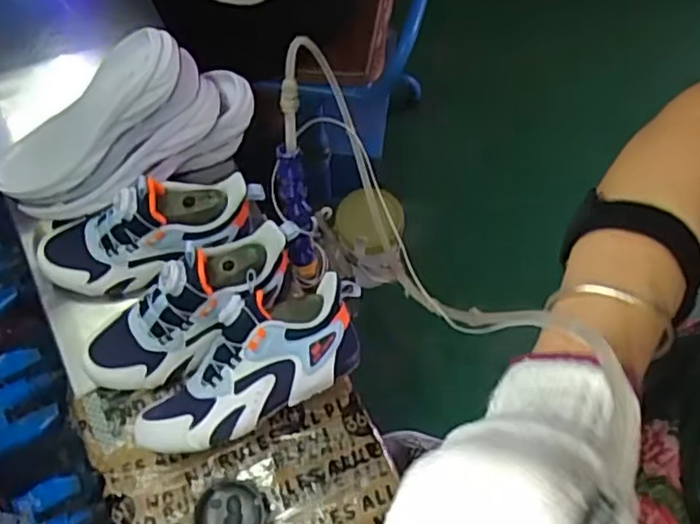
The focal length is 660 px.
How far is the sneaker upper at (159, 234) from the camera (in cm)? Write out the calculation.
Edges: (49, 281), (244, 180)
Physical size ~ 20.8 cm
Size in pixels = sqrt((244 - 49)**2 + (281 - 180)**2) = 220 px
Depth = focal length * physical size / size in pixels = 660 * 20.8 / 220 = 62.4 cm
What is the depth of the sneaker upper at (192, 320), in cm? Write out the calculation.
Edges: (91, 379), (284, 233)
Physical size ~ 21.9 cm
Size in pixels = sqrt((284 - 91)**2 + (379 - 233)**2) = 242 px
Depth = focal length * physical size / size in pixels = 660 * 21.9 / 242 = 59.7 cm
